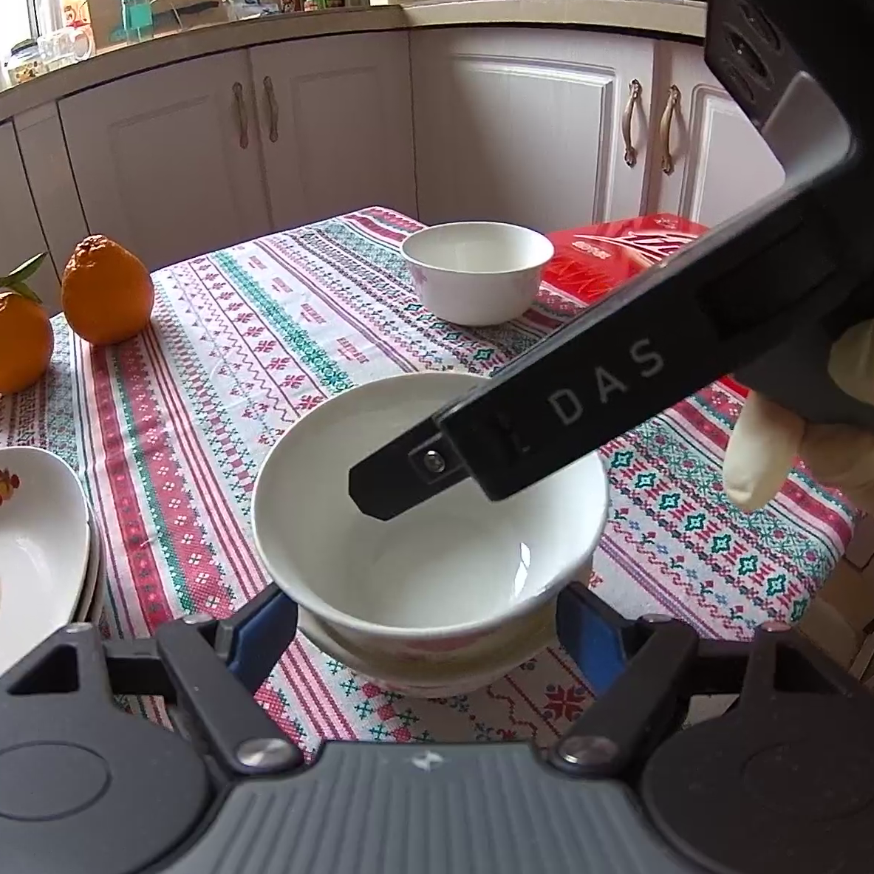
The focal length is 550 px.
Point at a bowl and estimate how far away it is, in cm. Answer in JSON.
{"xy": [496, 255], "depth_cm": 41.6}
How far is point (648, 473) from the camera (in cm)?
27.8
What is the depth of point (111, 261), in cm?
36.2
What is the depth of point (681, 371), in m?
0.079
